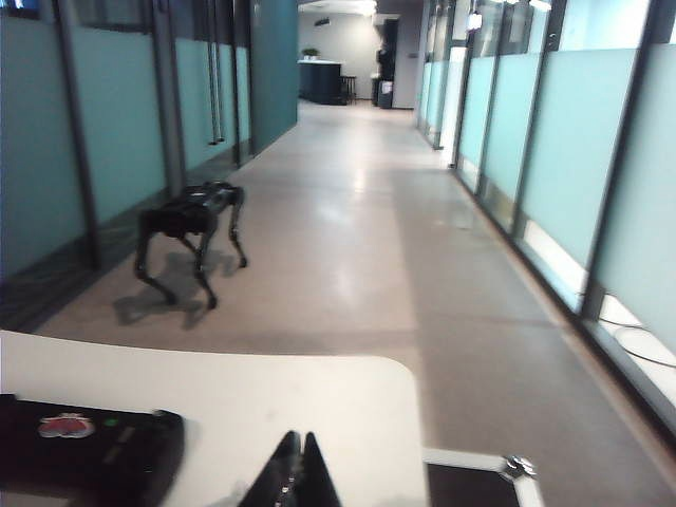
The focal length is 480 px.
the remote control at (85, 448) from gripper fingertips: 42.2 cm
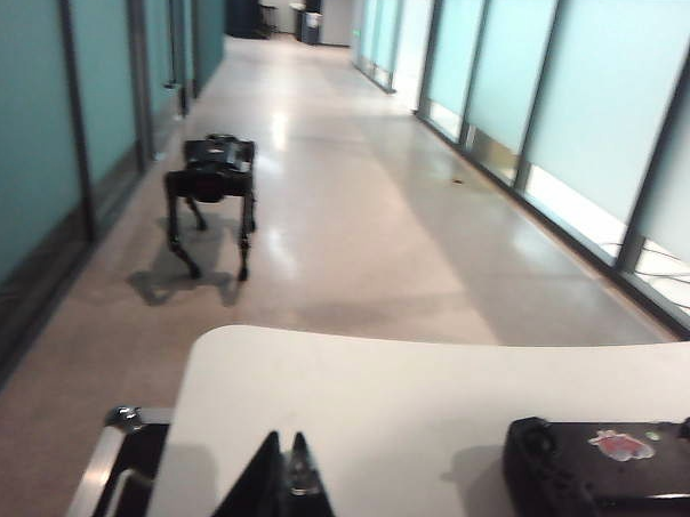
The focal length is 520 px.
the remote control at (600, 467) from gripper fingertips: 42.4 cm
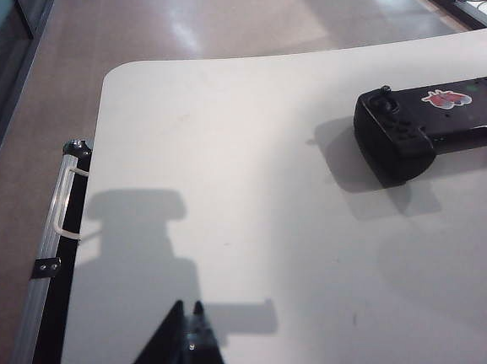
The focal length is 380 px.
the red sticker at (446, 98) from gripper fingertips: 42.4 cm
